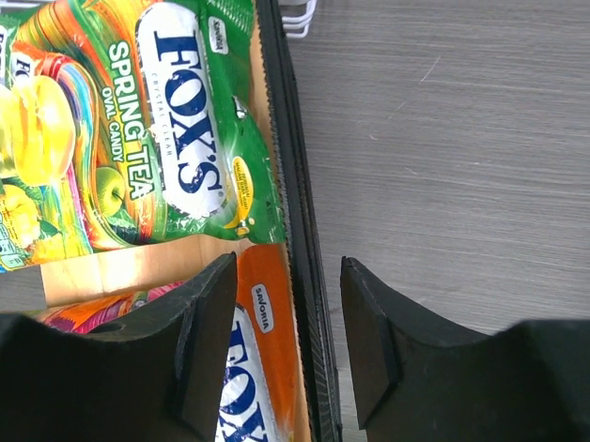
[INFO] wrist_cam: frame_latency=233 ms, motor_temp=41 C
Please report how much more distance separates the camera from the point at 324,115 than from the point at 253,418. 0.183 m, approximately.
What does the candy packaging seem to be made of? It seems to be made of shiny, flexible plastic film.
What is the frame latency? 233 ms
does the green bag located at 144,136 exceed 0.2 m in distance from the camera No
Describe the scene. Colorful candy bags, including a green one labeled Foxys Spring Tea, lie at the left in what looks like a container with a dark rim. A grey, wood-grained surface fills the right side. Two black gripper fingers reach in from the bottom of the view.
